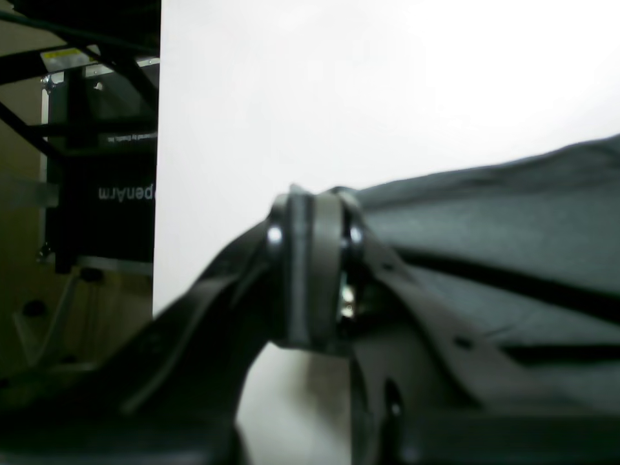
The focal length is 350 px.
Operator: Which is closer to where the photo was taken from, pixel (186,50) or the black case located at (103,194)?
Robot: pixel (186,50)
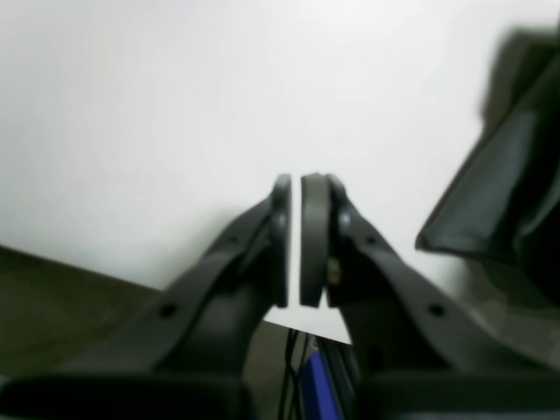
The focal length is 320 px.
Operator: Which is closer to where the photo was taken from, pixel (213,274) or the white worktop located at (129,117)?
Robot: pixel (213,274)
